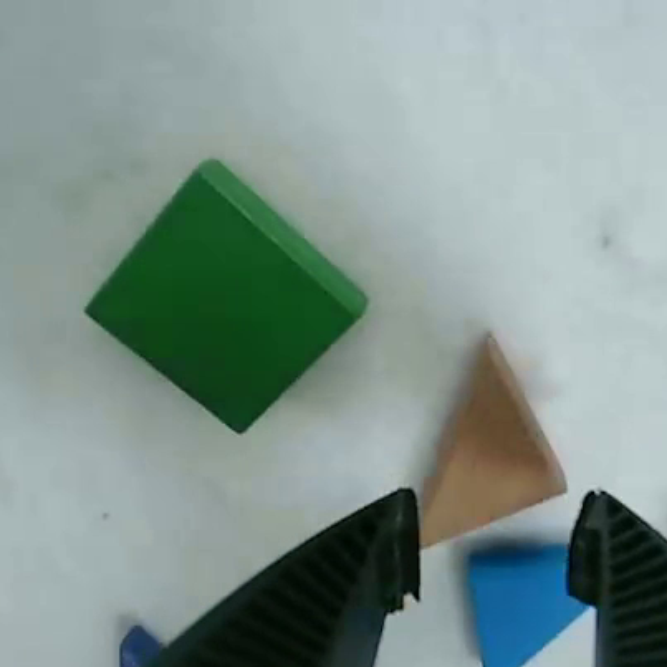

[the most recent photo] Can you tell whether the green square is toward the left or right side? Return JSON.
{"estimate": "left"}

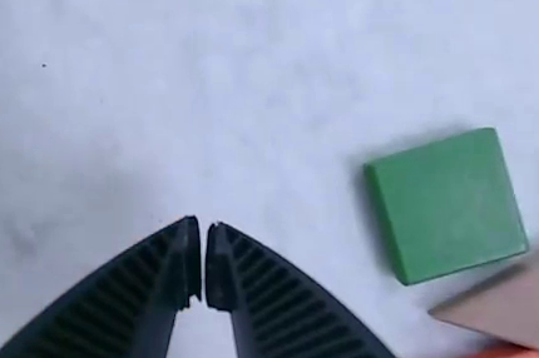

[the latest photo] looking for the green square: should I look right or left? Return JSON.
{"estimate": "right"}

